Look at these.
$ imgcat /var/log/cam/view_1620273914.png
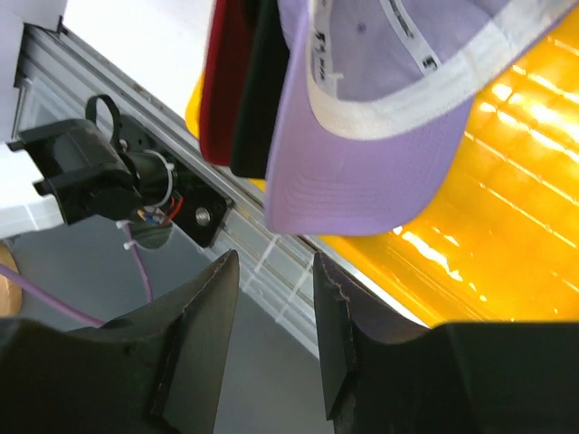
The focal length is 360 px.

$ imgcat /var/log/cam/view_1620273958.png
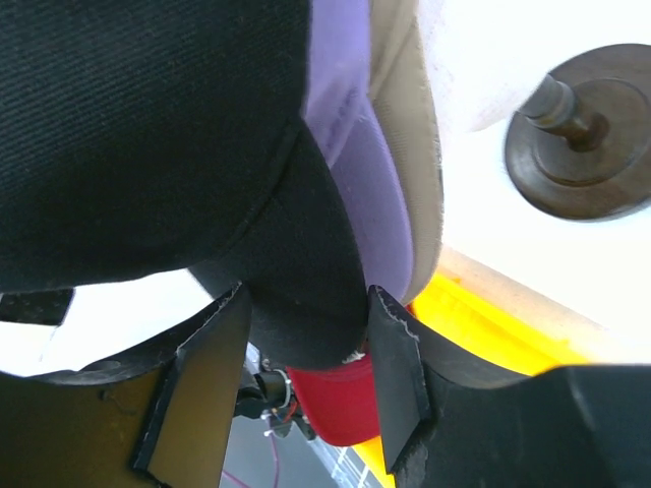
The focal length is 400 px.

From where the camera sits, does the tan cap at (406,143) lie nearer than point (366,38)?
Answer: nope
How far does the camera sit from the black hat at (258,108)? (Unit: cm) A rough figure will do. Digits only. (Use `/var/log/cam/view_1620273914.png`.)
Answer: 22
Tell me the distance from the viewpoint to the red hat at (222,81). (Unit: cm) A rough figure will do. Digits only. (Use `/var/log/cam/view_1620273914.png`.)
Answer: 21
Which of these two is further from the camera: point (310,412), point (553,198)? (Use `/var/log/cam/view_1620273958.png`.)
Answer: point (310,412)
